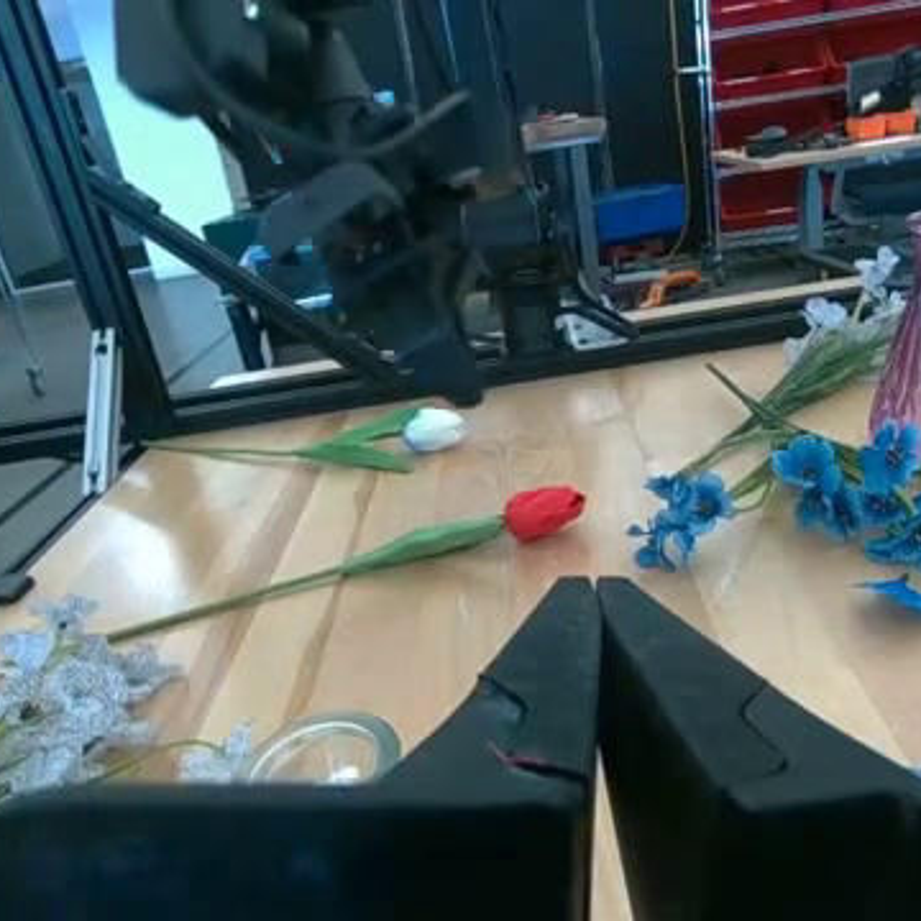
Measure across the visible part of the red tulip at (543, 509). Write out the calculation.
True size: about 4.8 cm
Edge pixels: (505, 523), (585, 496)
Apparent size = sqrt((585 - 505)^2 + (523 - 496)^2) = 84 px
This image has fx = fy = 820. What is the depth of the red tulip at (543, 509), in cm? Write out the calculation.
Distance = focal length * true size / apparent size = 820 * 4.8 / 84 = 46.9 cm
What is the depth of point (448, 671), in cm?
38.2
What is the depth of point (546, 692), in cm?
7.1
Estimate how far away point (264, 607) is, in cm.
46.1
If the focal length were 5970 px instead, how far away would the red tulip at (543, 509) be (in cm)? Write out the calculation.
Distance = focal length * true size / apparent size = 5970 * 4.8 / 84 = 341.1 cm
